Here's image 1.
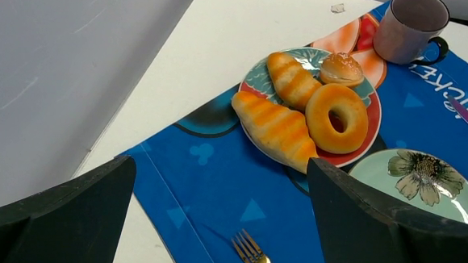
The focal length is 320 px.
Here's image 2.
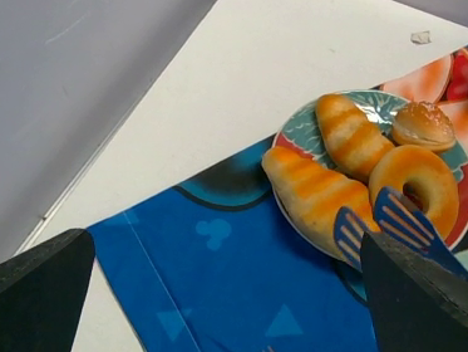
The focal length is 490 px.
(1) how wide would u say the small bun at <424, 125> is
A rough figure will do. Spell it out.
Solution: Sixty-one millimetres
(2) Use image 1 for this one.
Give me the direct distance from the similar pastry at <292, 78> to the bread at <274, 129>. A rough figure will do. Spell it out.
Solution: One hundred one millimetres
